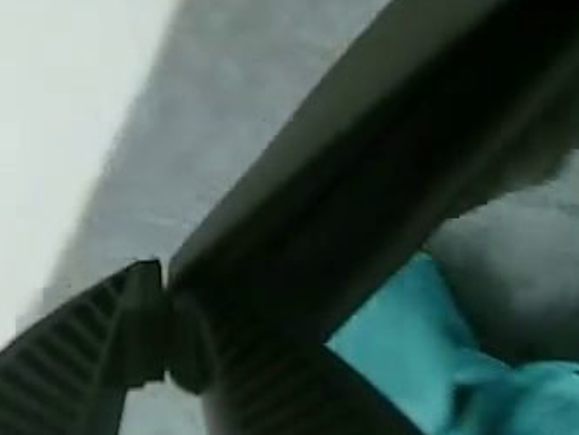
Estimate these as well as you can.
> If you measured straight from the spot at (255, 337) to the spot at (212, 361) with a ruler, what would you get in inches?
Roughly 0.3 inches in a straight line.
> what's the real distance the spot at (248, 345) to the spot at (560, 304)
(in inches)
roughly 9.3 inches
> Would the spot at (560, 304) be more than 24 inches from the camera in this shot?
No.
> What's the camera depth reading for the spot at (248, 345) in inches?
The depth is 4.3 inches.
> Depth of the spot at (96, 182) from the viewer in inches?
Depth: 20.1 inches.
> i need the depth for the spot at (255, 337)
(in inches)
Looks like 4.4 inches.
